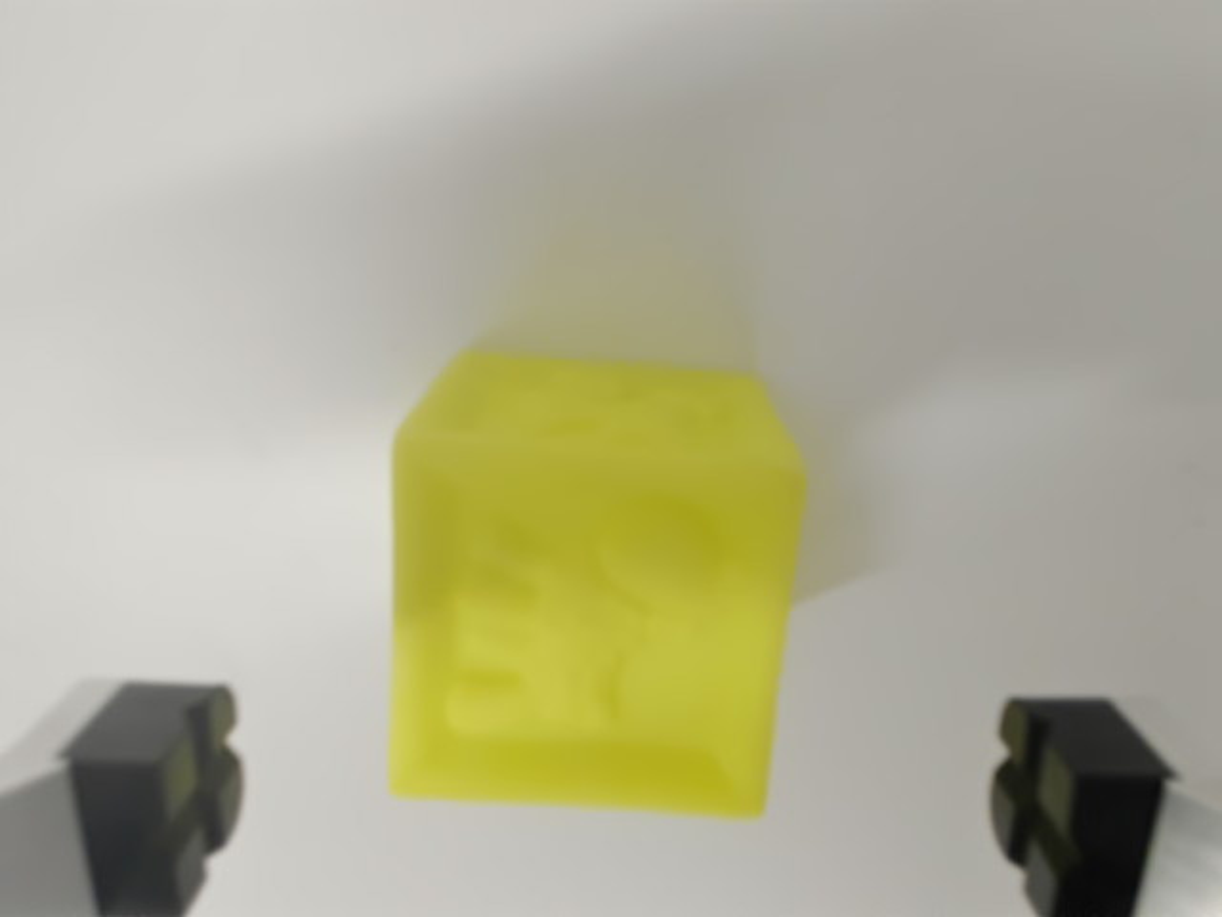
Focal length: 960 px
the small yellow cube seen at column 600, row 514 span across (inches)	2.2
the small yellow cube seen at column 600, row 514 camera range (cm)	13.5
